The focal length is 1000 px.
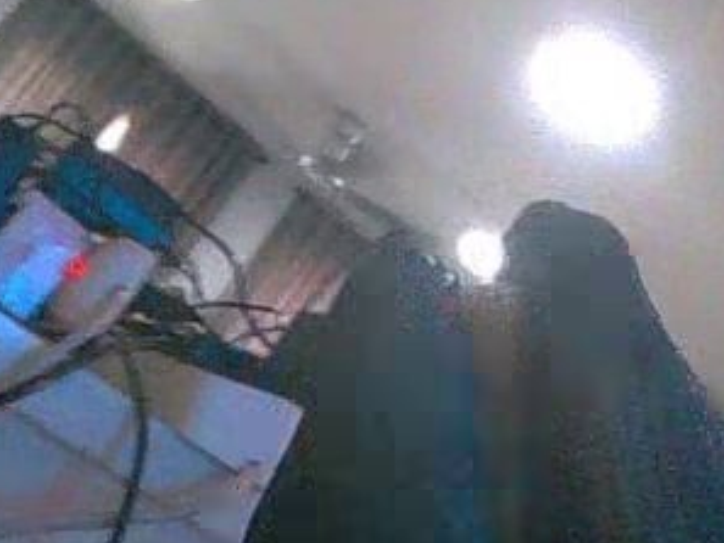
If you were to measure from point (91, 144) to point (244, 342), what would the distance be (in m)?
0.141

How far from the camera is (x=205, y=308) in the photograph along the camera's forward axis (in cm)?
58.5

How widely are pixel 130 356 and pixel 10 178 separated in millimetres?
119

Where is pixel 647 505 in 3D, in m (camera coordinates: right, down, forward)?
(0.018, 0.015, 0.061)

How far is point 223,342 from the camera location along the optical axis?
553 mm

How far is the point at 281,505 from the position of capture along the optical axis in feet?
0.229

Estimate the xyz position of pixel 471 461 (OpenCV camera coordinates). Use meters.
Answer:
(0.007, 0.013, 0.067)

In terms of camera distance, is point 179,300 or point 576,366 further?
point 179,300

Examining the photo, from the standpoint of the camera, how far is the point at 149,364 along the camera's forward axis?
0.540 meters

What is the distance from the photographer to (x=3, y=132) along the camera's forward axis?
1.769 ft

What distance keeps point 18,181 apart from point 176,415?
15.7cm

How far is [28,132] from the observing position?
21.55 inches

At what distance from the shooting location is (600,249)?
0.276 feet

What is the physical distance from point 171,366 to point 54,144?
145mm

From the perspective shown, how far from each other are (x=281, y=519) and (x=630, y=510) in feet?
0.077

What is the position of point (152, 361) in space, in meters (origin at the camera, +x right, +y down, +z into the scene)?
(-0.113, 0.049, 0.540)

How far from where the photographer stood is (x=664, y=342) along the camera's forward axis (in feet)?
0.239

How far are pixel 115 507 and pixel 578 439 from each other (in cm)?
49.8

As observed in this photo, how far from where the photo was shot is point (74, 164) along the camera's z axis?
1.809ft
